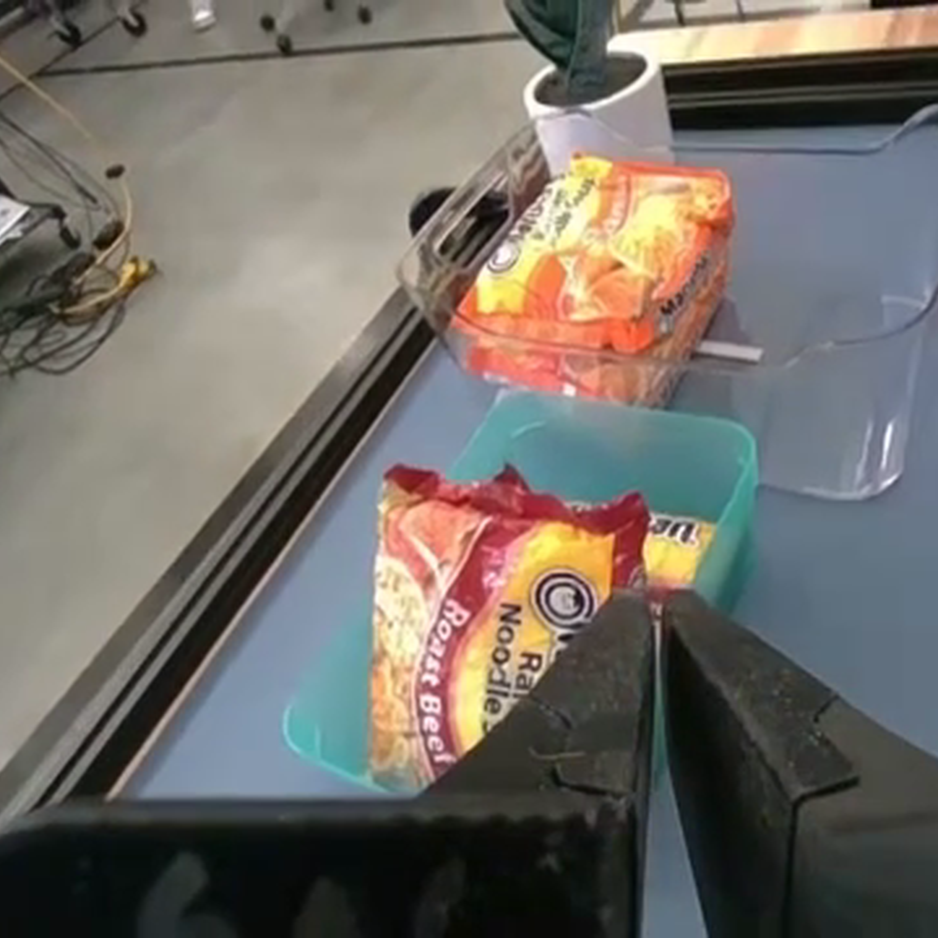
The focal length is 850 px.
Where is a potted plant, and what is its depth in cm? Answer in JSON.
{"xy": [597, 102], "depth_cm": 54.0}
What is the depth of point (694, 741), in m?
0.083
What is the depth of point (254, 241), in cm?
257.2
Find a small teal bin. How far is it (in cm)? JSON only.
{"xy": [590, 452], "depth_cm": 38.9}
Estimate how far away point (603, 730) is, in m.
0.068
